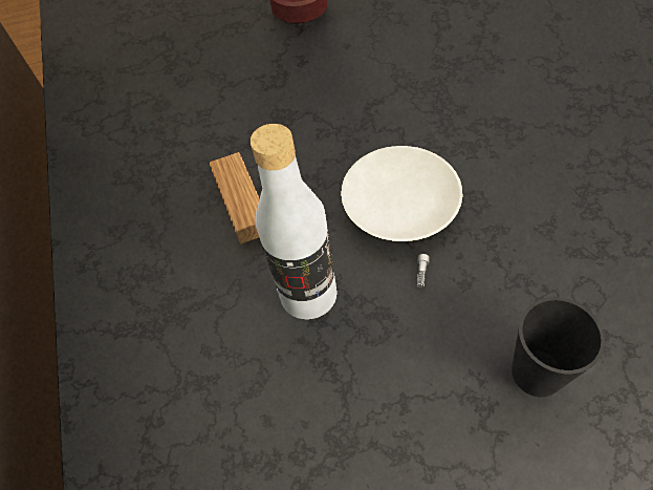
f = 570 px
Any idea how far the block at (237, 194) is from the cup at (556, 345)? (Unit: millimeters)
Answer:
The direct distance between the block at (237, 194) and the cup at (556, 345) works out to 373 mm.
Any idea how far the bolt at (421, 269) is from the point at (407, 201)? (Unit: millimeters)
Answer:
The direct distance between the bolt at (421, 269) and the point at (407, 201) works out to 95 mm.
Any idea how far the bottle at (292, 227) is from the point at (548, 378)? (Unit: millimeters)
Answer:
The direct distance between the bottle at (292, 227) and the point at (548, 378) works out to 245 mm.
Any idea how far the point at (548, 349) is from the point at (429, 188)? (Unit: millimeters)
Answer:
The direct distance between the point at (548, 349) and the point at (429, 188) works out to 229 mm.
